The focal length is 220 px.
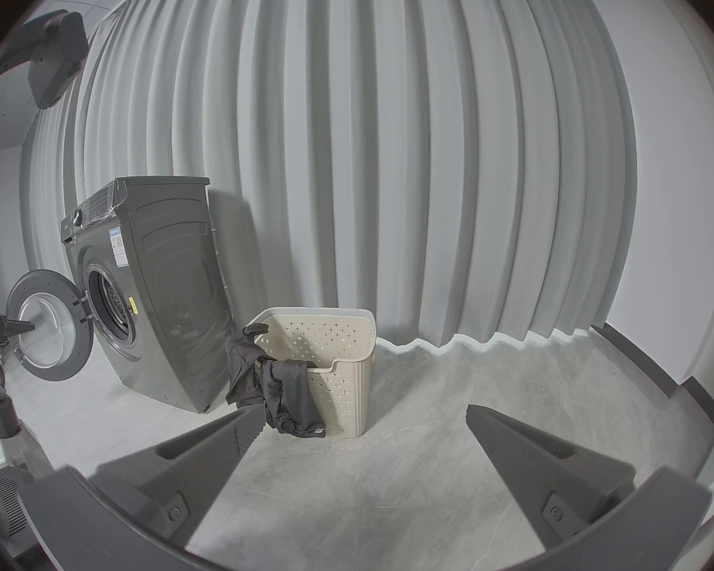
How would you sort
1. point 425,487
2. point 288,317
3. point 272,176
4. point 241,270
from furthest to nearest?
1. point 241,270
2. point 272,176
3. point 288,317
4. point 425,487

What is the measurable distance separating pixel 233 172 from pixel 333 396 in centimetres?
100.9

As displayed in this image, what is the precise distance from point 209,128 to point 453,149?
1051 mm

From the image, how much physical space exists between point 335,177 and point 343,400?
2.701ft

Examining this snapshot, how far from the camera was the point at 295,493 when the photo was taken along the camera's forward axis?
1.424 feet

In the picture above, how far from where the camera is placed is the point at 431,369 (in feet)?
2.965

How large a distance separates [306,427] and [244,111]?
4.016 feet

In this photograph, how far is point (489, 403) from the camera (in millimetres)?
691

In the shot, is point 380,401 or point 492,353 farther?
point 492,353

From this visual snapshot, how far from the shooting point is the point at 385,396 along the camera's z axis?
777 mm

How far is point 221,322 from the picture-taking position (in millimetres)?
845

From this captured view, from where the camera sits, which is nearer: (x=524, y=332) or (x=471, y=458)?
(x=471, y=458)

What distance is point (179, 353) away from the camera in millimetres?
593

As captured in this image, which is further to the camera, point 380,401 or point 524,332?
point 524,332

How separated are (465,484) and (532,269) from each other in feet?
3.071

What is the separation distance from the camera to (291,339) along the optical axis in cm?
76.7

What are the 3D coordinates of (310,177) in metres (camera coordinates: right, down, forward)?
(-0.186, -0.434, 0.810)

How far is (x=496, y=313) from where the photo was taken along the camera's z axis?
38.11 inches

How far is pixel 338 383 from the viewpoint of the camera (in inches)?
20.06

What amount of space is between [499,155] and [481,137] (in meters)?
0.106

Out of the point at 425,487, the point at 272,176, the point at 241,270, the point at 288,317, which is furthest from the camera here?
the point at 241,270

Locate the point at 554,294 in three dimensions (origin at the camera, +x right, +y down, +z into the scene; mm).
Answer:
(1017, 31, 874)

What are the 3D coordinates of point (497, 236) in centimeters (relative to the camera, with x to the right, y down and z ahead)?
(61.5, -22.0, 84.1)
